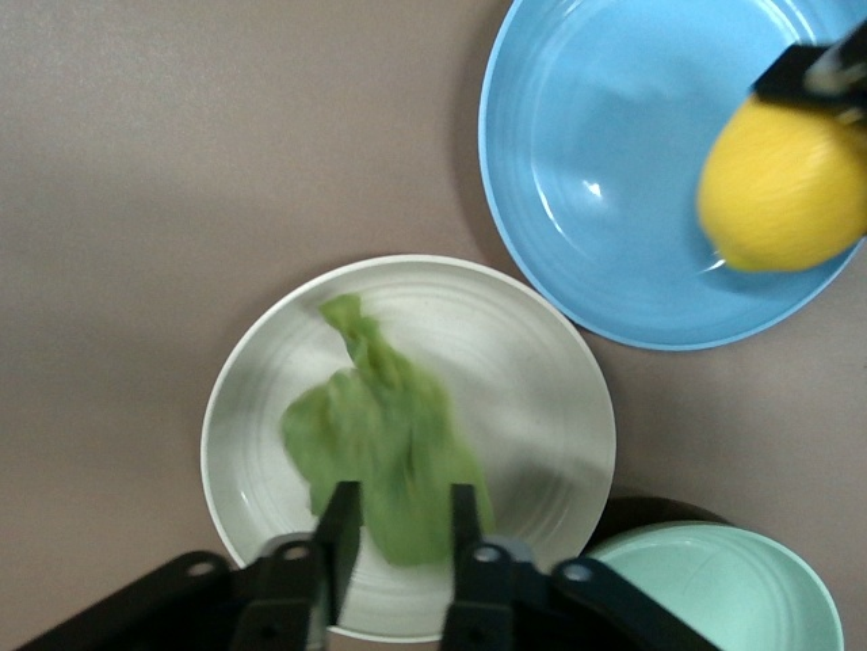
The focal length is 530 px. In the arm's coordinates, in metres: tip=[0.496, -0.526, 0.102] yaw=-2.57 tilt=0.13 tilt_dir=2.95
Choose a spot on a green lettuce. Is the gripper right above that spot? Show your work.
Green lettuce: at (379, 455)
Spot straight below the gripper: (399, 440)
Gap right in the image ≈ -0.010 m
Gap up in the image ≈ -0.006 m
Image right, in the arm's axes = (cos(yaw), sin(yaw)) = (cos(-2.57), sin(-2.57)) = (-0.841, -0.541)
Image up, in the arm's axes = (-sin(yaw), cos(yaw)) = (0.541, -0.841)
Move = gap right × image right + gap up × image up = -0.010 × (-0.841, -0.541) + (-0.006) × (0.541, -0.841) = (0.005, 0.010) m
Target = tip + move = (0.496, -0.526) + (0.005, 0.010) = (0.501, -0.516) m
Distance to move = √(0.005² + 0.010²) = 0.011 m
Lined up (within 0.02 m)? 0.011 < 0.02, so yes
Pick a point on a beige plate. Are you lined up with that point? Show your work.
Beige plate: at (542, 393)
Spot straight below the gripper: (399, 440)
Gap right in the image ≈ 0.071 m
Gap up in the image ≈ 0.013 m
Image right, in the arm's axes = (cos(yaw), sin(yaw)) = (cos(-2.57), sin(-2.57)) = (-0.841, -0.541)
Image up, in the arm's axes = (-sin(yaw), cos(yaw)) = (0.541, -0.841)
Move = gap right × image right + gap up × image up = 0.071 × (-0.841, -0.541) + 0.013 × (0.541, -0.841) = (-0.053, -0.049) m
Target = tip + move = (0.496, -0.526) + (-0.053, -0.049) = (0.443, -0.575) m
Distance to move = √((-0.053)² + (-0.049)²) = 0.072 m
Lined up (within 0.02 m)? 0.072 ≥ 0.02, so no
